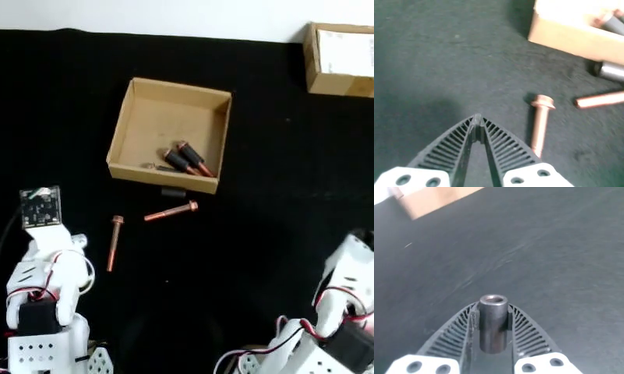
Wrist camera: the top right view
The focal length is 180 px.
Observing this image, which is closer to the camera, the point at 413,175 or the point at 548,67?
the point at 413,175

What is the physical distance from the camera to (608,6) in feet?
0.725

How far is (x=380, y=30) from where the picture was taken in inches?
8.44

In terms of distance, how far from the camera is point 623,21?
0.204m

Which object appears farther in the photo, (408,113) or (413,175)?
(408,113)

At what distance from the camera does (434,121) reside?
178 mm

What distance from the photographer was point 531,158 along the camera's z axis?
8.5cm

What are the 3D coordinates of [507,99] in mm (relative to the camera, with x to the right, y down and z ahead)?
(8, 7, 186)

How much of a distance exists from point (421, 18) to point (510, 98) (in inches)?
5.95

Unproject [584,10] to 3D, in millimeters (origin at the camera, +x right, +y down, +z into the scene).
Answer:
(105, -102, 218)

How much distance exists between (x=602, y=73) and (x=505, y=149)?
153mm

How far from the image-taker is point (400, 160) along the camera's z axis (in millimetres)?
166

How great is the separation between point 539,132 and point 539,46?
4.04 inches

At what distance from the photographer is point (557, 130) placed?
176mm

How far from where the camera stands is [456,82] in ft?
0.630

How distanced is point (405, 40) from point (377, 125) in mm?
102

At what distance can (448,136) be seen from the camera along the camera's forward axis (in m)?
0.101

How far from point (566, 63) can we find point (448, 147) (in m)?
0.162

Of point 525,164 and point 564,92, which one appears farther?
point 564,92

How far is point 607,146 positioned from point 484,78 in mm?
140

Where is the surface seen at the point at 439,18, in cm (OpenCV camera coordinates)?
(-7.6, -9.3, 22.1)
